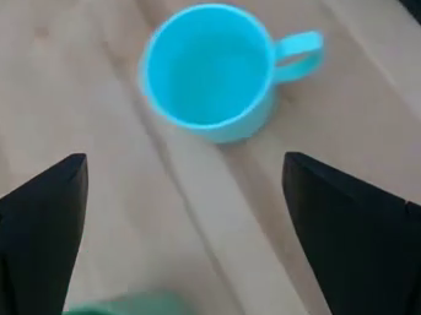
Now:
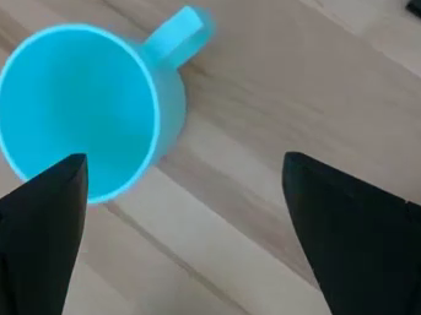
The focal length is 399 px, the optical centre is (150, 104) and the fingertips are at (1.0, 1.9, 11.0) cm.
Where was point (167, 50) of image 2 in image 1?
[290, 51]
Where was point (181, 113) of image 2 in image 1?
[261, 120]
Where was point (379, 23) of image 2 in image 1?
out of view
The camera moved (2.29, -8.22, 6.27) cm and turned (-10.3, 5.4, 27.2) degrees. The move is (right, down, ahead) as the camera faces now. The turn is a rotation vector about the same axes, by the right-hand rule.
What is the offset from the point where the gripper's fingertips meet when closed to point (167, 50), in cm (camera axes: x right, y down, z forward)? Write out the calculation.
Same point in image 1: (290, 51)
Lens distortion: small
Without the rotation = (290, 51) rotated by (10.3, -5.4, -27.2) degrees = (199, -72)
Shift in y = -72 - 50 = -122 px
Pixels from centre = -72 - 104 = -176 px
Depth = (focal length * move down - pixels from centre * move ahead) / shift = (399 * (-8.22) - (-176) * 6.27) / (-122) = (-3279.78 - (-1103.52)) / (-122) = -2176.26 / (-122) = 17.8 cm
Right of the camera = (x - centre x) * depth / focal length = (167 - 150) * 17.8 / 399 = 0.8 cm
Down from the camera = (y - centre y) * depth / focal length = (50 - 104) * 17.8 / 399 = -2.4 cm
Offset = (right, down, depth) - fingertips = (0.8, -2.4, 17.8) - (1.0, 1.9, 11.0) = (-0.2, -4.3, 6.8) cm
If I closed now, would that point be between the fingertips? no
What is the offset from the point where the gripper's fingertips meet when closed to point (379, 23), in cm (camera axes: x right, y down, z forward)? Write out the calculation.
Same point in image 1: out of view, so can't triangulate
Depth by eye ~ 22.7 cm
Right of the camera ~ 13.2 cm
Down from the camera ~ -4.7 cm
Offset = (right, down, depth) - fingertips = (13.2, -4.7, 22.7) - (1.0, 1.9, 11.0) = (12.2, -6.6, 11.7) cm
If I closed now, would that point be between the fingertips? no
